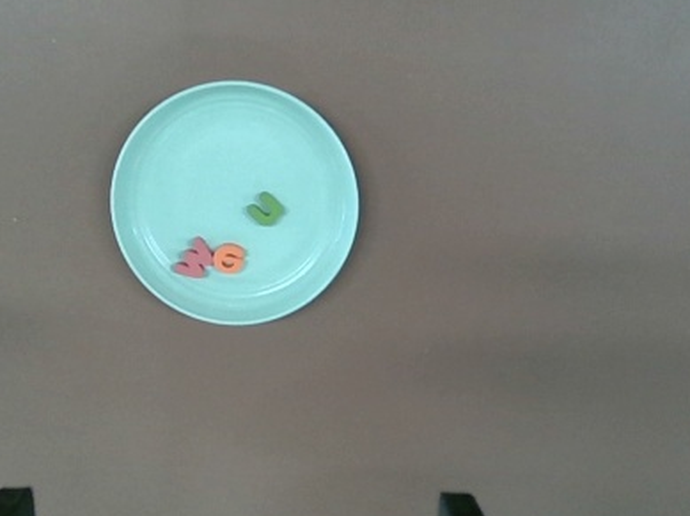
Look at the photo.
which way to nudge the arm for the green plate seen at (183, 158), left or right
Left
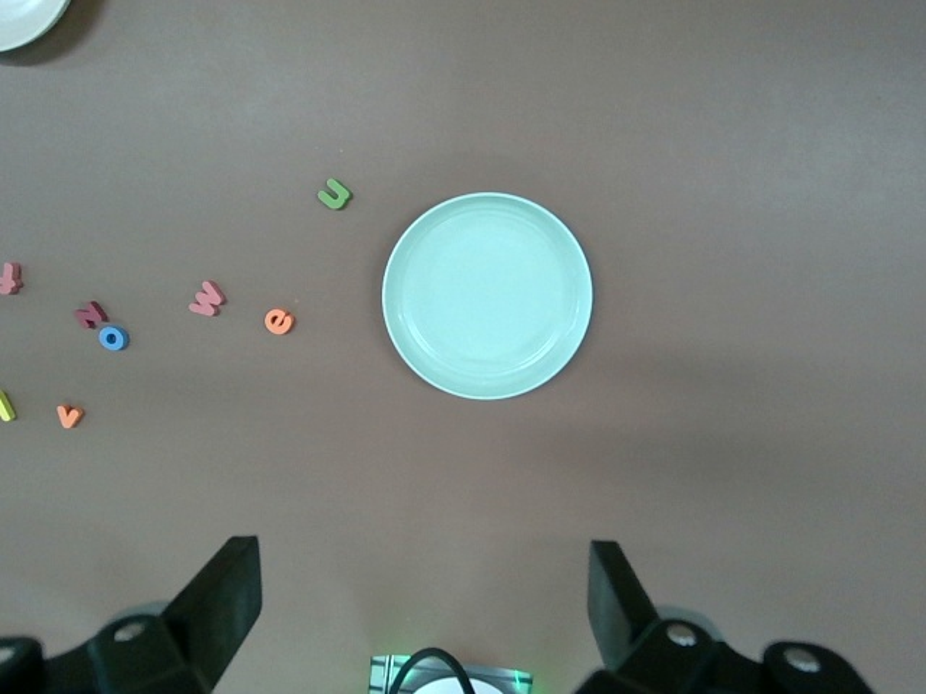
which way to nudge the arm for the green plate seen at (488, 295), left or right
Right
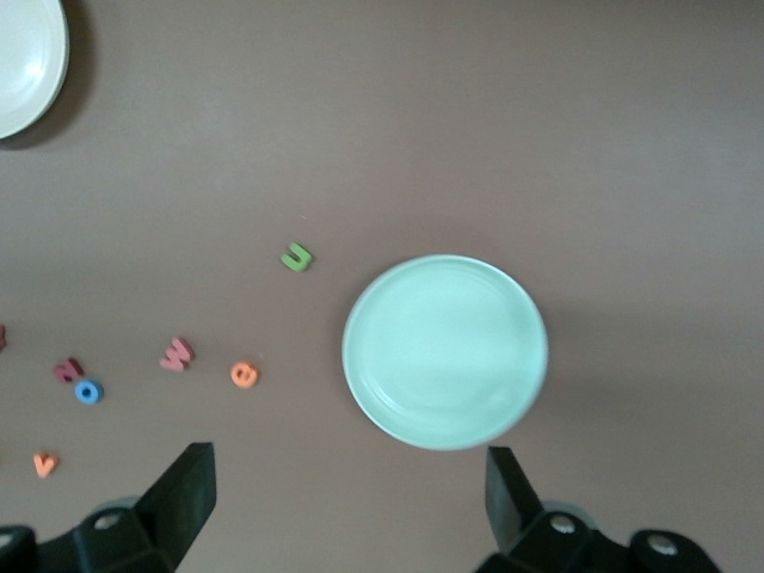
which way to nudge the arm for the green plate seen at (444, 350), left or right
Right
